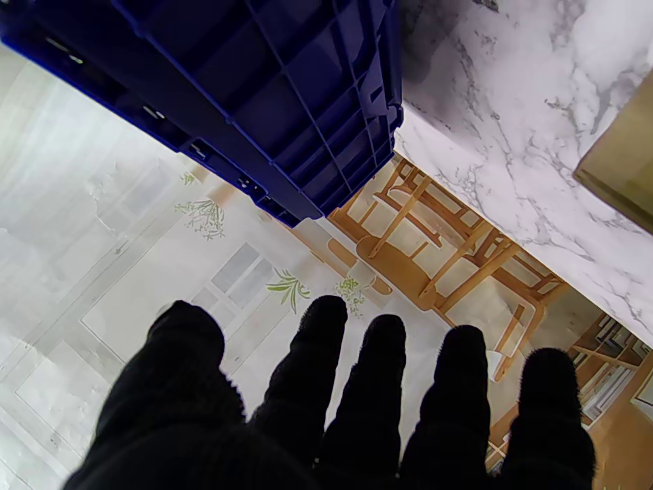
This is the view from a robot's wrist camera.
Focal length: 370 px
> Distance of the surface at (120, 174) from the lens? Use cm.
71.2 cm.
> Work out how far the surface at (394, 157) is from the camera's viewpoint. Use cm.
67.1 cm.
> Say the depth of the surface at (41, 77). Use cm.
66.7 cm.
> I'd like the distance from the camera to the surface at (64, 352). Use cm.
66.2 cm.
